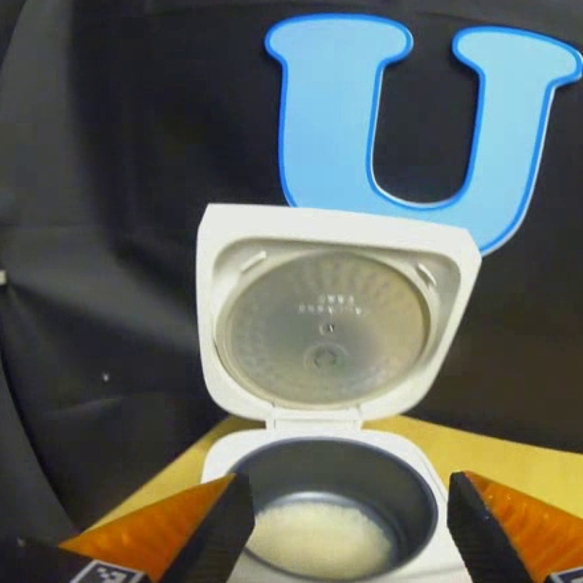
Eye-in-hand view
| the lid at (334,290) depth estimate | 35.7 cm |
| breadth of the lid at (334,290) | 23.5 cm |
